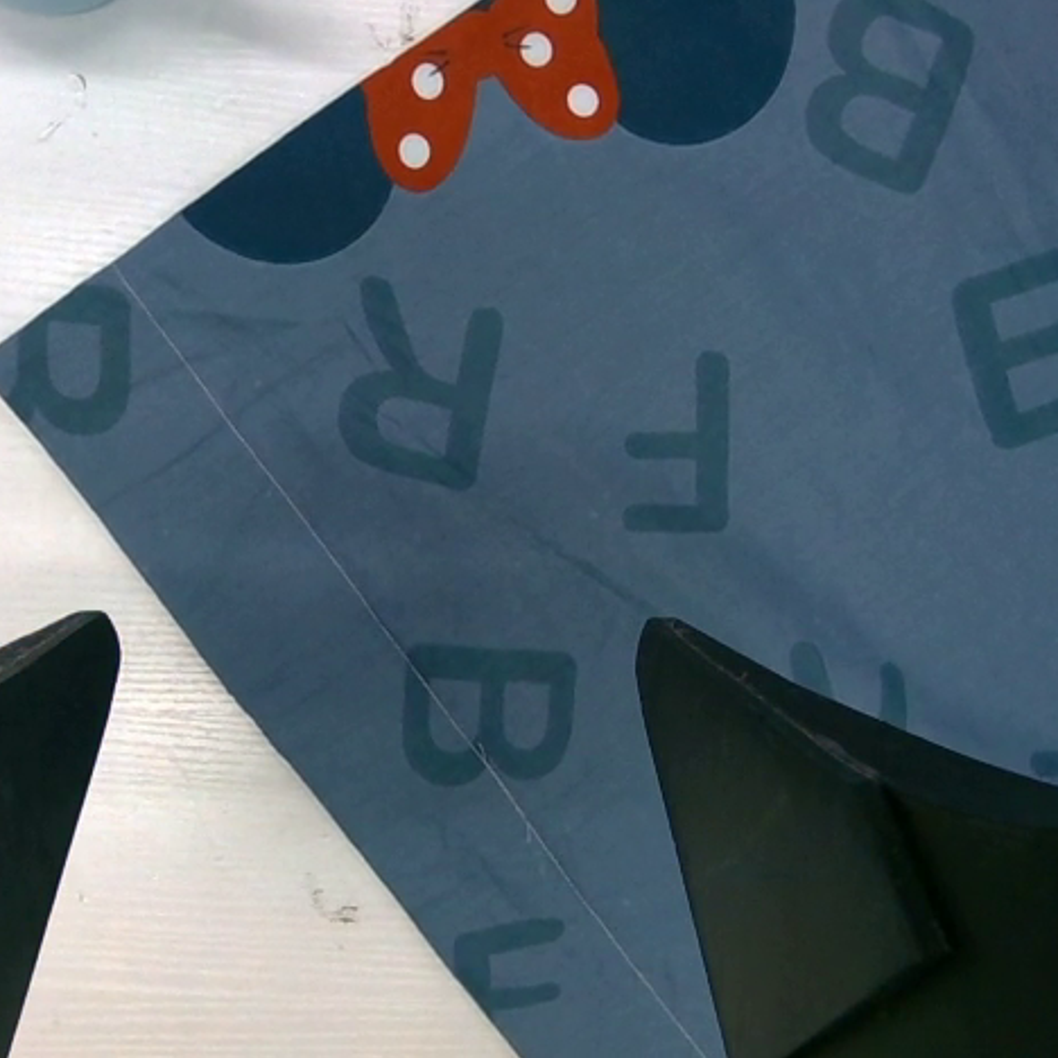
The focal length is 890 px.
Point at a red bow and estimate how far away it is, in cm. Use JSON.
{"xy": [536, 39], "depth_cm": 26.1}
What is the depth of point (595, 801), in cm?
28.9
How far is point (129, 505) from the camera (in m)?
0.266
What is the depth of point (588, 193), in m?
0.267
